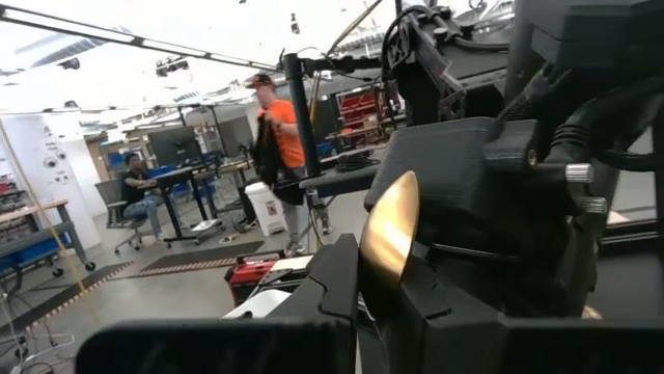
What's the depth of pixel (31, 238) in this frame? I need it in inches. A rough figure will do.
The depth is 133 inches.
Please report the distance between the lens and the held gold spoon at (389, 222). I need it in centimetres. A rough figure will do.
Roughly 9 centimetres from the viewpoint.
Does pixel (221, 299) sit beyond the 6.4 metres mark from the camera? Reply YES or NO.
NO.
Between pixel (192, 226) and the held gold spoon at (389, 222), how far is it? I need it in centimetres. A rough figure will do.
My estimate is 480 centimetres.
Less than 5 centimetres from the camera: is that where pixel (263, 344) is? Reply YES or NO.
YES.
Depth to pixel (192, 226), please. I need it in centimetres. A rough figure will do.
About 446 centimetres.
